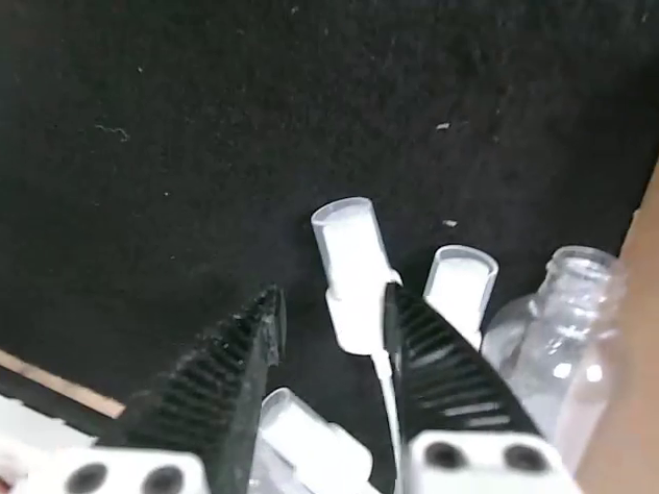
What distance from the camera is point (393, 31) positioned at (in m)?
0.12

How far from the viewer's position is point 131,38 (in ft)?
0.39

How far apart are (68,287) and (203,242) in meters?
0.05

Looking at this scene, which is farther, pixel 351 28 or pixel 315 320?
pixel 315 320

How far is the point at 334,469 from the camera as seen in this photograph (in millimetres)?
159

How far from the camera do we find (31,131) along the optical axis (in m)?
0.13

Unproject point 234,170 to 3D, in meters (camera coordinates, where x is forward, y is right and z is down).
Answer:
(0.136, -0.028, -0.022)

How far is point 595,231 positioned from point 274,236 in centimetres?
10.2

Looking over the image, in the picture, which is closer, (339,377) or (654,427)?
(654,427)

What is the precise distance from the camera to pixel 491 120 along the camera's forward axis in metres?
0.14

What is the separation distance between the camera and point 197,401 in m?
0.09

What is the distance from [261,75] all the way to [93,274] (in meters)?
0.08

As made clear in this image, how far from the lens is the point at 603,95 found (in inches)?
5.30

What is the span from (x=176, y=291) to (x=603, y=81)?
0.14 m

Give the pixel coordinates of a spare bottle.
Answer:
[563, 310]

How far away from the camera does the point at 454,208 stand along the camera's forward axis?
0.15m

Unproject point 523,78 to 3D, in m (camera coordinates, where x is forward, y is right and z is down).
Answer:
(0.131, 0.053, -0.046)

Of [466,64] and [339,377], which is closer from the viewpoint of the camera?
[466,64]
